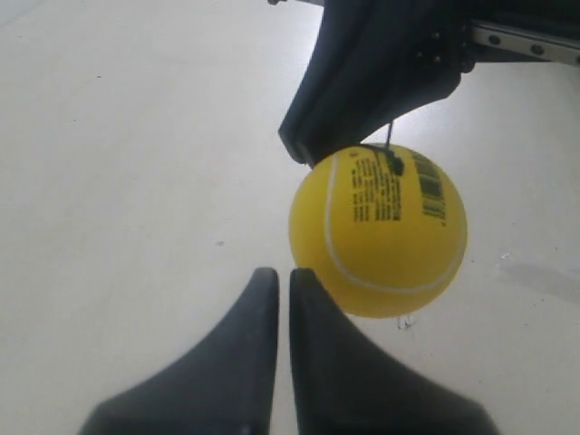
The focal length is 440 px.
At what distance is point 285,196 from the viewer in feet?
1.173

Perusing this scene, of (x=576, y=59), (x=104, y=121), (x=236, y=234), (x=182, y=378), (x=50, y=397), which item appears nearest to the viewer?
(x=182, y=378)

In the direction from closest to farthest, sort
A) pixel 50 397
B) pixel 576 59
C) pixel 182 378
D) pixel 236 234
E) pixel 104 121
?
pixel 182 378, pixel 576 59, pixel 50 397, pixel 236 234, pixel 104 121

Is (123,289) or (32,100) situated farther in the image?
(32,100)

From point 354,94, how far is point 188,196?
22.8 cm

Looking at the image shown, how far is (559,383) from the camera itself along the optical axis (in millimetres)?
251

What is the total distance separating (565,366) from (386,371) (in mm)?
250

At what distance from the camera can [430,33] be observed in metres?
0.159

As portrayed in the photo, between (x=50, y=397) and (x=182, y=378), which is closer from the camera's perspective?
(x=182, y=378)

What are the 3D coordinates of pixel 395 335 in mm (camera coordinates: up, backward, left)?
(-84, -272, -65)

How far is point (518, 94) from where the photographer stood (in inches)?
18.32

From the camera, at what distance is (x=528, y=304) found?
28.7 centimetres

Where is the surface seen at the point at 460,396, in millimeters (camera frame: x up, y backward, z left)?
(-109, -247, -95)

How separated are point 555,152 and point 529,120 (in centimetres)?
5.0

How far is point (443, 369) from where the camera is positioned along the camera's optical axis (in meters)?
0.258

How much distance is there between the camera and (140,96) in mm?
464

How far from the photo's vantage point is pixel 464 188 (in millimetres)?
366

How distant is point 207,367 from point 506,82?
503mm

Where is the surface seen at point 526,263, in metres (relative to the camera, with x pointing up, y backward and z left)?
(-0.046, -0.311, -0.164)

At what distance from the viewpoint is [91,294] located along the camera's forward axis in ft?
0.957

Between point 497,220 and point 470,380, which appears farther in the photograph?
point 497,220

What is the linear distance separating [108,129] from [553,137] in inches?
16.23

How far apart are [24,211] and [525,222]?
0.380 metres
